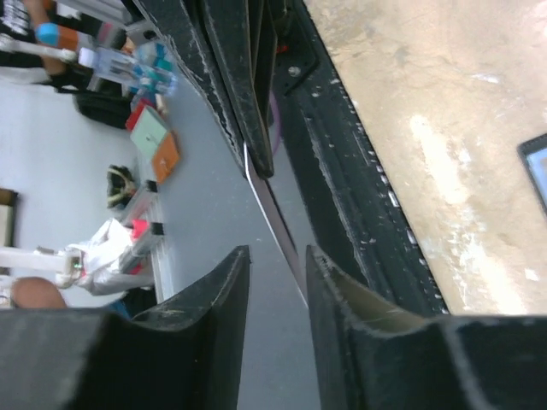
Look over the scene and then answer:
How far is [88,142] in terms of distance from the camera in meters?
2.592

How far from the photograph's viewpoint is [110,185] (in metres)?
2.540

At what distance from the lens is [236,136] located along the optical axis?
0.435 feet

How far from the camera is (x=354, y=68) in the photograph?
1.286ft

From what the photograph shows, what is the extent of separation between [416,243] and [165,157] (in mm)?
569

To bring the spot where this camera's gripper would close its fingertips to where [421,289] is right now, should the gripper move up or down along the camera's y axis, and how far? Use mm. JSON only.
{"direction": "down", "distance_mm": 56}

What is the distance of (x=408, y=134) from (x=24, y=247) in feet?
7.891

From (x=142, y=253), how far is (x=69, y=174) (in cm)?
201.1

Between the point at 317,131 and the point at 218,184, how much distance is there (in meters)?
0.228

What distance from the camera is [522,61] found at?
267 millimetres

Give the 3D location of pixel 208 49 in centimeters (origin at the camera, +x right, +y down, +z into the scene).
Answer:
(-2.6, -5.8, 11.9)

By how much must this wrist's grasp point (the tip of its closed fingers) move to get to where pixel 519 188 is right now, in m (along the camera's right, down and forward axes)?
(0.191, -0.035, 0.115)

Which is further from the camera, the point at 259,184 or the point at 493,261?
the point at 493,261

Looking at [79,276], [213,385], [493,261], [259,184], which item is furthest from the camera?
[79,276]

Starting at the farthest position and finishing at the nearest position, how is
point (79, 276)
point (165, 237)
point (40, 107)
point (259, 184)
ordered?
point (40, 107) → point (79, 276) → point (165, 237) → point (259, 184)

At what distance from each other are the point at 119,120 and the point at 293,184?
9.084 feet

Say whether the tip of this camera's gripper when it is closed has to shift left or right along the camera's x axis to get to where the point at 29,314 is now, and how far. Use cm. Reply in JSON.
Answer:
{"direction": "left", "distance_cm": 2.4}

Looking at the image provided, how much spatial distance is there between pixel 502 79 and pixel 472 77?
25mm

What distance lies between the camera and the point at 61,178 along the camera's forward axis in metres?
2.351

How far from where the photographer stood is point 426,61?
32.7cm

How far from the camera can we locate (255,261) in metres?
0.495

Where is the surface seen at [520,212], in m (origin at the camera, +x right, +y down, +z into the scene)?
(0.190, 0.002, 0.263)

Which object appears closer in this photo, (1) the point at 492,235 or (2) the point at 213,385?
(2) the point at 213,385

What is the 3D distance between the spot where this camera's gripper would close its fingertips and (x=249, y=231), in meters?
0.362

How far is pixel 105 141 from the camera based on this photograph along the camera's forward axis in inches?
106.32

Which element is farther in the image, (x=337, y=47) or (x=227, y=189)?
(x=227, y=189)

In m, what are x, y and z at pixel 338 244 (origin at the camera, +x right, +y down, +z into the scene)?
(0.067, 0.039, 0.384)
